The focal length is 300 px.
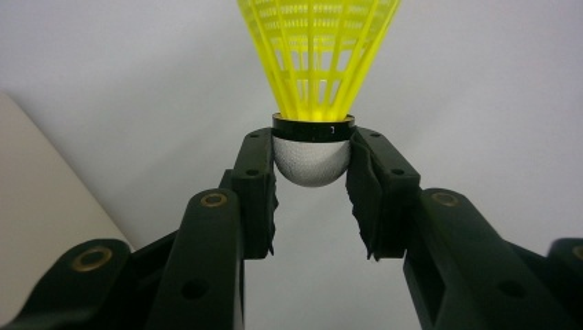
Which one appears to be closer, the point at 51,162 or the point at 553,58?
the point at 51,162

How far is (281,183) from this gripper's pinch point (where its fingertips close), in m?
0.089

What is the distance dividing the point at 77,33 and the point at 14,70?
0.153ft

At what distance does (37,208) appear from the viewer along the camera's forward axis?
0.601 feet

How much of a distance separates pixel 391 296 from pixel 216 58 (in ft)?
0.647

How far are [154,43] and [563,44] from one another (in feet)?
0.937

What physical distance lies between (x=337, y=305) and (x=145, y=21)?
0.751ft

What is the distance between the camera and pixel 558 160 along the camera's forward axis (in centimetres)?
20.7

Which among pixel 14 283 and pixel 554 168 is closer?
pixel 14 283

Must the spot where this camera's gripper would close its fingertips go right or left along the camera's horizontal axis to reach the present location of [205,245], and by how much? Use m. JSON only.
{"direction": "left", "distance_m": 0.027}

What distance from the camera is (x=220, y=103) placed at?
0.652 ft

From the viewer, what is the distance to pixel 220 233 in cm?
6.4

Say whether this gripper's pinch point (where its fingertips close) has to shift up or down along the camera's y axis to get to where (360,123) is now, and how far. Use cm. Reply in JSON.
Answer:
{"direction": "up", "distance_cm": 3.0}

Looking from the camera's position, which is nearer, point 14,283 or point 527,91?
point 14,283

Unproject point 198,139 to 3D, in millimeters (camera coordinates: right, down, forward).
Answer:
(-61, -17, 197)

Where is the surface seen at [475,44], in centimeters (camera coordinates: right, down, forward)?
(12.9, -8.5, 20.9)

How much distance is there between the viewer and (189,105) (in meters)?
0.198

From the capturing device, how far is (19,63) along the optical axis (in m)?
0.194

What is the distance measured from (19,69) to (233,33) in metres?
0.140

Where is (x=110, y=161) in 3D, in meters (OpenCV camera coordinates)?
(-0.118, -0.002, 0.193)

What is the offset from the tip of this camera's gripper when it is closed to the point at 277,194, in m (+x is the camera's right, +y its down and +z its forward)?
(-0.019, 0.018, 0.086)

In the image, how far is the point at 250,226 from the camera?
0.081m

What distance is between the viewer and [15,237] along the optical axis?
18.2cm

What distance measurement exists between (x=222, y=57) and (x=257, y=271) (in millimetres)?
144

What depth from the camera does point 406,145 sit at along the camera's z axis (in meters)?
0.203
